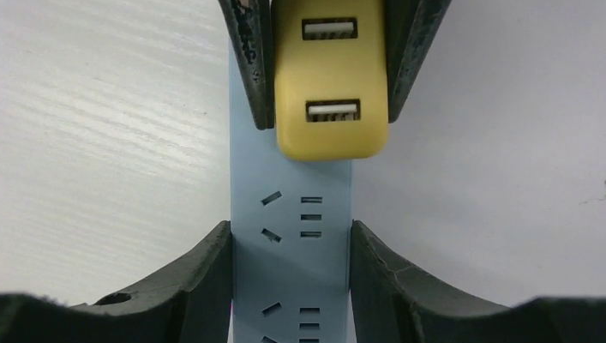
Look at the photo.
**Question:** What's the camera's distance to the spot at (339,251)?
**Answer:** 13.2 centimeters.

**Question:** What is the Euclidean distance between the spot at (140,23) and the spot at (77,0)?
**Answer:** 2.6 centimeters.

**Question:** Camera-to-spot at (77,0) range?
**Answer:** 15.0 centimeters.

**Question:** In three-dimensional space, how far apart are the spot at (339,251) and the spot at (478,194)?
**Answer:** 9.1 centimeters.

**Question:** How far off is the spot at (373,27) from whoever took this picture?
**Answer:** 8.2 centimeters.

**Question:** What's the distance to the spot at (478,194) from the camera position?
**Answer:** 18.3 centimeters.

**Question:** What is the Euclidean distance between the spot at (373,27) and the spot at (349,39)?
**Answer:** 0.6 centimeters.

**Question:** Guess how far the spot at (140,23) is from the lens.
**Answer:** 15.4 centimeters.

